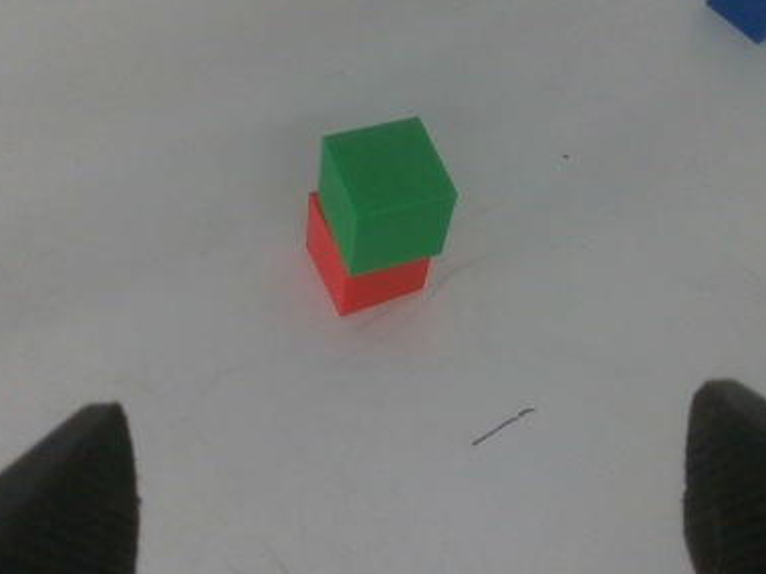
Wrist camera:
Prompt: How far away does the green cube sit from the point where this was shot?
A: 0.207 m
B: 0.423 m
Response: B: 0.423 m

Prompt: Need the left-right offset of the green cube wrt the fingertips.
Response: left: 0.005 m

